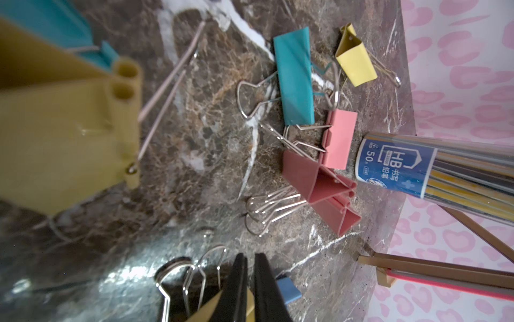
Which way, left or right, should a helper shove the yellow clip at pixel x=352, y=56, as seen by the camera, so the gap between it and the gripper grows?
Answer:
right
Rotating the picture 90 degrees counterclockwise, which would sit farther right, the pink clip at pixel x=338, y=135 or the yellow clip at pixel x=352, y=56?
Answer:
the pink clip
